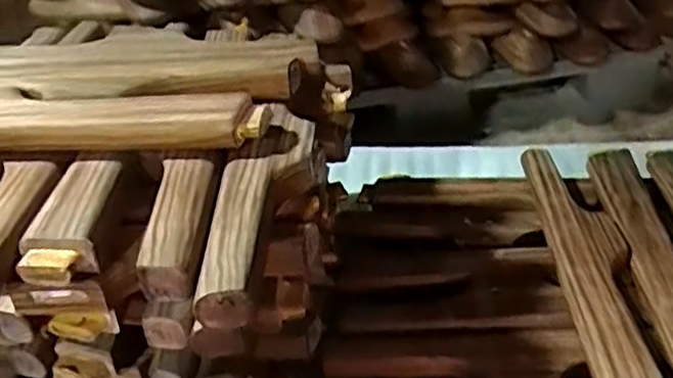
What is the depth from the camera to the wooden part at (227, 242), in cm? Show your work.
Edge pixels: (244, 158), (219, 328)
True size across the view ≈ 15.1 cm
Apparent size = √((244 − 219)² + (328 − 158)²) = 172 px
Focal length ≈ 690 px
Distance = focal length × true size ÷ apparent size = 690 × 15.1 ÷ 172 = 60.6 cm
